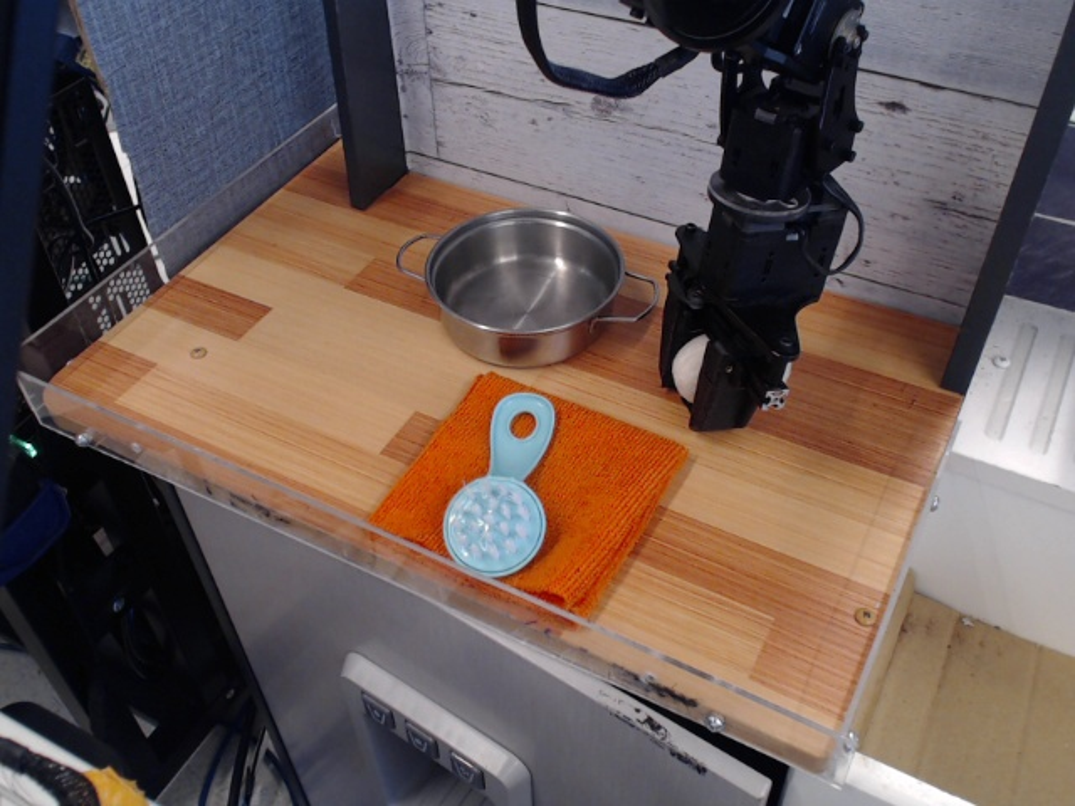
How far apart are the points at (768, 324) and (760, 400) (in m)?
0.030
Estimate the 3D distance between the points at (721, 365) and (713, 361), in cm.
0.7
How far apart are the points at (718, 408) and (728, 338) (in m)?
0.030
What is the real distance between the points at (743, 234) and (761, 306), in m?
0.035
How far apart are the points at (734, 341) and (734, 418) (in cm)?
4.5
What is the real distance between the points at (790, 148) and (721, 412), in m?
0.121
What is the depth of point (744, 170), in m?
0.390
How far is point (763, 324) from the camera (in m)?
0.406
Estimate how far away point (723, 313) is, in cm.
44.4
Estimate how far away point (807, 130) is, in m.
0.376
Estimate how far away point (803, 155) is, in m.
0.385
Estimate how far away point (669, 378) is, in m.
0.475
